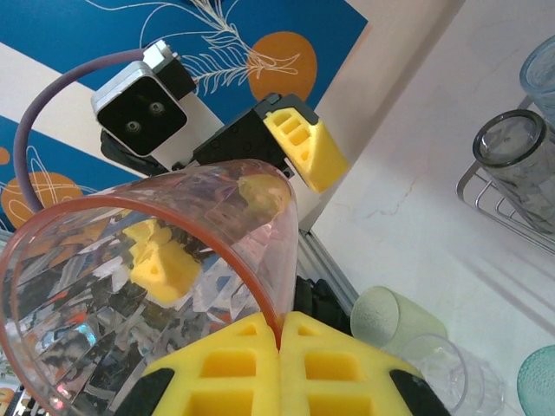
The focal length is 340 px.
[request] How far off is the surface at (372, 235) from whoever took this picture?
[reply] I'd say 64.4 cm.
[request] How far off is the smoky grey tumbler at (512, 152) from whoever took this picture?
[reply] I'd say 30.2 cm.
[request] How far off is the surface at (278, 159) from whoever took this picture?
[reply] I'd say 24.0 cm.
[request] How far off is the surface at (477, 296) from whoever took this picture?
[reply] I'd say 43.6 cm.
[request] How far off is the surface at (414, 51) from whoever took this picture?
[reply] I'd say 78.6 cm.
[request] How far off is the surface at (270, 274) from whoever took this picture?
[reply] I'd say 8.5 cm.
